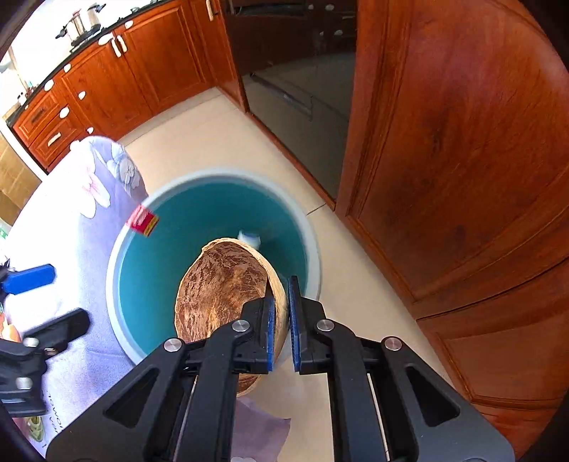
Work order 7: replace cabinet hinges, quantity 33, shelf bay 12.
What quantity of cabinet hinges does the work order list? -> 33 hinges
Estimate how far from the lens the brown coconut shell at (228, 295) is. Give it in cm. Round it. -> 16 cm
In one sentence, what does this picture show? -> It shows a gripper holding a brown shell-like object over a round tub in a room with wooden cabinets.
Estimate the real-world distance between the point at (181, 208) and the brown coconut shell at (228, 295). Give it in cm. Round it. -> 15 cm
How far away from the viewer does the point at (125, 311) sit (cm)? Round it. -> 19 cm
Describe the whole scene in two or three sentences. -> A dark gripper holds a brown, curved, shell-like object above a round teal container with a pale rim. Beside it is a surface covered with a light purple floral cloth. Reddish-brown wooden cabinets, a glossy dark panel and a beige tiled floor are around it.
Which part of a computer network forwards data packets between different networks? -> A router
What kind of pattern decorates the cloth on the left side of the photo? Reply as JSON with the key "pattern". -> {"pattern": "floral"}
